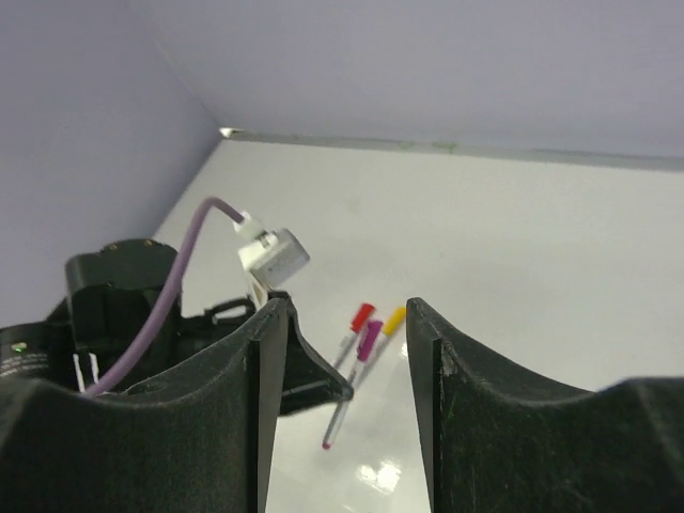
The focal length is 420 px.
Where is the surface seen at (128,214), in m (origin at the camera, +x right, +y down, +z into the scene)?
(-0.406, -0.088, 0.768)

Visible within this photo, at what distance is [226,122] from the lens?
872 mm

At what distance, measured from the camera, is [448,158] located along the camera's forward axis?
2.089ft

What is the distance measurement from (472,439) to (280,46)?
686mm

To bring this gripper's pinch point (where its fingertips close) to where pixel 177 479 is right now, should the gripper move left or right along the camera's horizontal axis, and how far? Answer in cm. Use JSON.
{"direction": "left", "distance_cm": 2.4}

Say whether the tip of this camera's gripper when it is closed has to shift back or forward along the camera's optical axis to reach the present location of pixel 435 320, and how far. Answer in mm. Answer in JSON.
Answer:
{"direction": "back", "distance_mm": 32}

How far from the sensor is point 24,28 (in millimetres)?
580

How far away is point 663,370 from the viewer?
15.73 inches

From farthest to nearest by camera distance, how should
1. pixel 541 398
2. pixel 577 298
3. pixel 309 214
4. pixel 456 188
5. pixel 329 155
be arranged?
1. pixel 329 155
2. pixel 309 214
3. pixel 456 188
4. pixel 577 298
5. pixel 541 398

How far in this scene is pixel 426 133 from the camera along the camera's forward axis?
2.178ft

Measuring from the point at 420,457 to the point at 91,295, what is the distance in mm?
344

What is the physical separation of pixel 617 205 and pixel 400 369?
32.9 cm

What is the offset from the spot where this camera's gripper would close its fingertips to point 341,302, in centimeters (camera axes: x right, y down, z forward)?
(-0.9, 3.9, 41.4)

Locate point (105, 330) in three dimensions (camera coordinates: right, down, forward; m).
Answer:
(-0.157, 0.044, 0.267)

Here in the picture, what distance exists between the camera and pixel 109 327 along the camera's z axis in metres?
0.267

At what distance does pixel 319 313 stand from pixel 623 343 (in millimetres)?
351

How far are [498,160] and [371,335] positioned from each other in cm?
31.2

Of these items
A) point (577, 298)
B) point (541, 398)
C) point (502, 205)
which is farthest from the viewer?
point (502, 205)

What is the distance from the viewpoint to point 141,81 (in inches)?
28.95

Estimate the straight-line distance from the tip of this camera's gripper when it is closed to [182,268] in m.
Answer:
0.165

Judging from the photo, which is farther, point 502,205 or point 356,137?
point 356,137

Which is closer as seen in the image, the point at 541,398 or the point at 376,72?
the point at 541,398

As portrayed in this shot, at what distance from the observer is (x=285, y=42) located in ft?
2.065

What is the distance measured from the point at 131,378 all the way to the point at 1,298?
1.683 ft

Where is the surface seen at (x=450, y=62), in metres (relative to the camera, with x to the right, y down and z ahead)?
(0.132, -0.260, 0.544)

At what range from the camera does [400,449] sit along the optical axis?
17.41 inches

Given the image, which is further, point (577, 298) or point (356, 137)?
point (356, 137)
